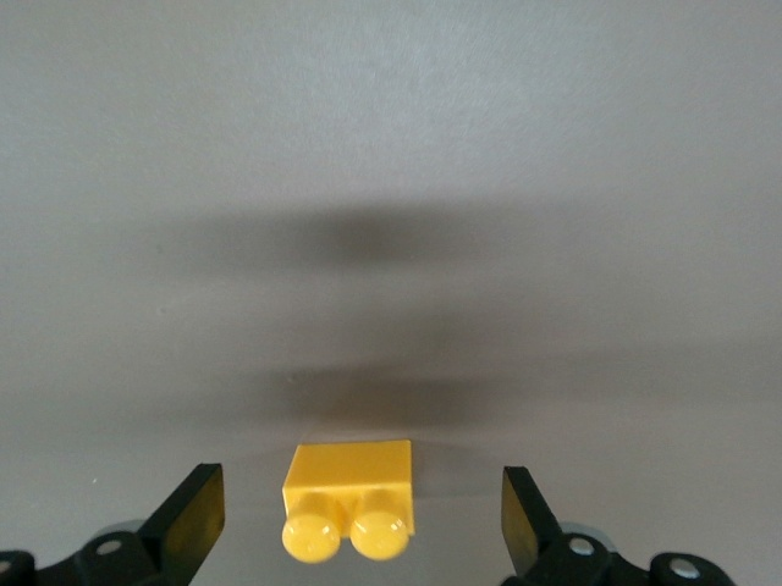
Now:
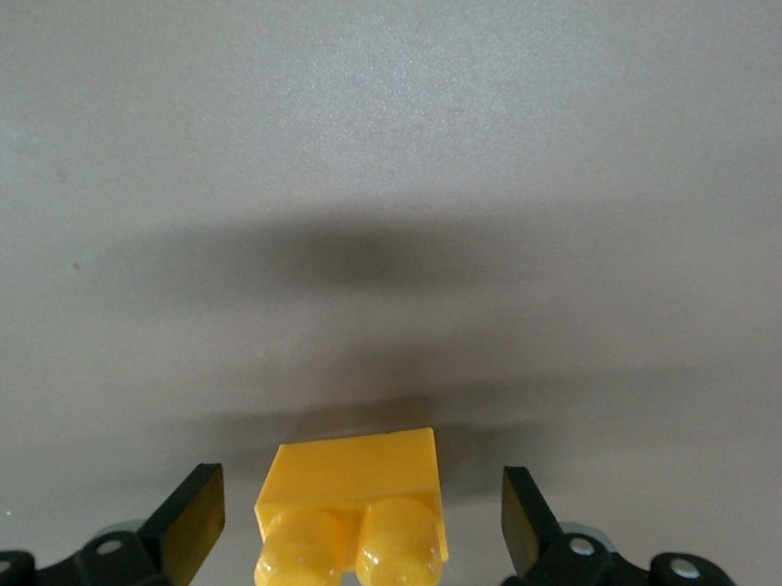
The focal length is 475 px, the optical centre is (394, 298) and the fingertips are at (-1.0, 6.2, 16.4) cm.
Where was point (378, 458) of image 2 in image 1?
[370, 460]
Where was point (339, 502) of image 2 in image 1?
[341, 489]
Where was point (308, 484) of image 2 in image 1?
[319, 475]
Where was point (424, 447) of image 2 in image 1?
[403, 454]
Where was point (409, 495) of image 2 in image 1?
[390, 486]
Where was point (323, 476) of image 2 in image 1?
[330, 471]
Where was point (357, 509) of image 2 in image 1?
[353, 494]
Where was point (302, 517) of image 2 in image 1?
[315, 498]
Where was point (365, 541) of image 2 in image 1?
[358, 516]
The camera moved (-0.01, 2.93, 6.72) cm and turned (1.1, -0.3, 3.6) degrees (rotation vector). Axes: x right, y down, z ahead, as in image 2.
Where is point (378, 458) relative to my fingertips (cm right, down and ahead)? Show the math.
Same point in image 1: (370, 460)
Lens distortion: small, but the parallax is too slight for a reliable depth
Depth by eye ≈ 17.6 cm
Right of the camera = (x − centre x) × depth ÷ focal length = (378 − 394) × 17.6 ÷ 475 = -0.6 cm
Down from the camera = (y − centre y) × depth ÷ focal length = (458 − 298) × 17.6 ÷ 475 = 5.9 cm
Offset = (right, down, depth) − fingertips = (-0.6, 5.9, 17.6) − (-1.0, 6.2, 16.4) = (0.4, -0.3, 1.2) cm
Would the fingertips close on that exact spot? maybe
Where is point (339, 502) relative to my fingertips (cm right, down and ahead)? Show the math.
Same point in image 1: (341, 489)
Lens distortion: small
Corrected for the turn = (341, 489) rotated by (-1.1, 0.3, -3.6) degrees = (356, 502)
Parallax in x = 356 − 339 = 17 px
Pixels from centre = 356 − 394 = -38 px
Depth = (focal length × move right − pixels from centre × move ahead) ÷ parallax = (475 × (-0.01) − (-38) × 6.72) ÷ 17 = (-4.75 − (-255.36)) ÷ 17 = 250.61 ÷ 17 = 14.7 cm
Right of the camera = (x − centre x) × depth ÷ focal length = (339 − 394) × 14.7 ÷ 475 = -1.7 cm
Down from the camera = (y − centre y) × depth ÷ focal length = (502 − 298) × 14.7 ÷ 475 = 6.3 cm
Offset = (right, down, depth) − fingertips = (-1.7, 6.3, 14.7) − (-1.0, 6.2, 16.4) = (-0.7, 0.1, -1.7) cm
Would the fingertips close on that exact spot? yes
